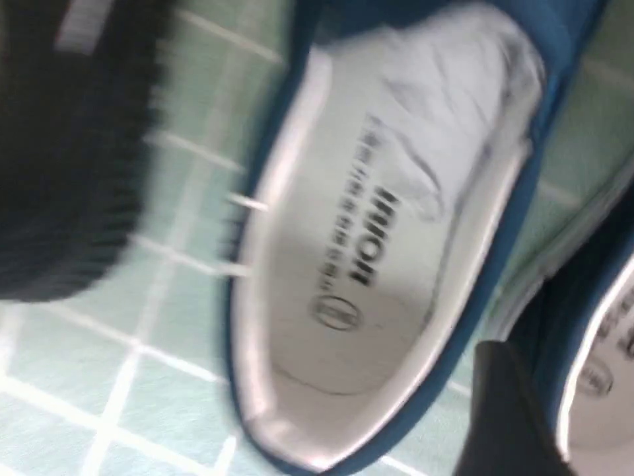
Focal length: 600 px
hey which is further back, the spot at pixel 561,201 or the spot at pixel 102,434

The spot at pixel 102,434.

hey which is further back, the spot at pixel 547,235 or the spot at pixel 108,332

The spot at pixel 108,332.

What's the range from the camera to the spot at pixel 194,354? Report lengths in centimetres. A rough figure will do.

~24 cm.

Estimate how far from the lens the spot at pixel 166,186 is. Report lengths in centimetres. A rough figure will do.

~23 cm.

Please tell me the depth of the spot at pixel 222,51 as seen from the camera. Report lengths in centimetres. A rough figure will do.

~22 cm.

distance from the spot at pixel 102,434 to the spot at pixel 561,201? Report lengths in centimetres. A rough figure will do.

~20 cm.

